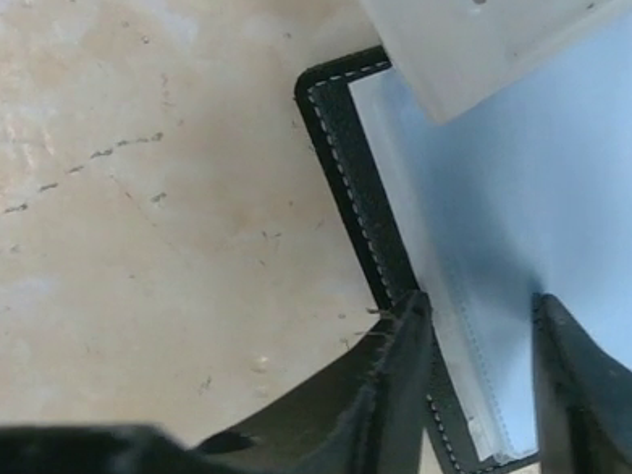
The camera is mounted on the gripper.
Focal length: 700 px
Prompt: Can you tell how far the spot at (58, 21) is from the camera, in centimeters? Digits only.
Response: 13.8

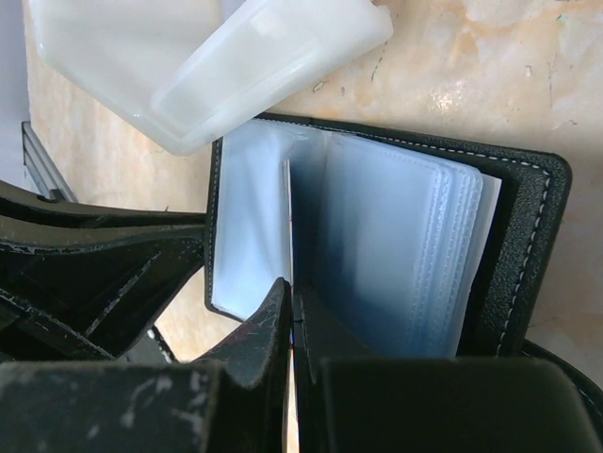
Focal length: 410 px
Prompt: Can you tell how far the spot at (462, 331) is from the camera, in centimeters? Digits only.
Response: 11.6

